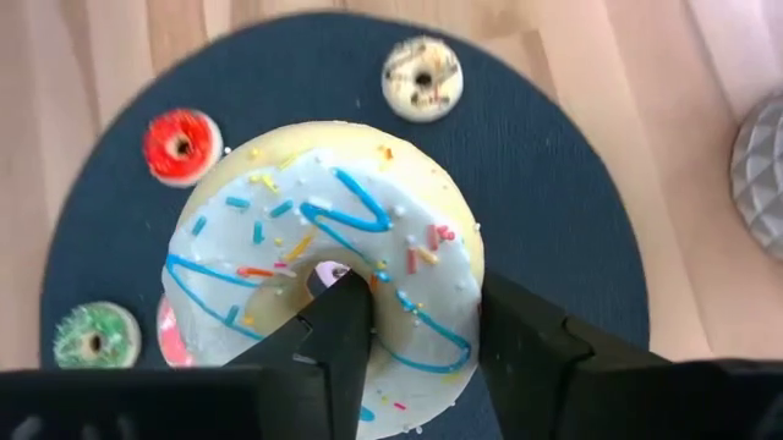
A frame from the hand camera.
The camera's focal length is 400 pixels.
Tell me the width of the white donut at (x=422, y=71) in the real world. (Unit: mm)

About 49 millimeters

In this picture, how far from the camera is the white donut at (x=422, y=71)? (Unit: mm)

About 239 millimeters

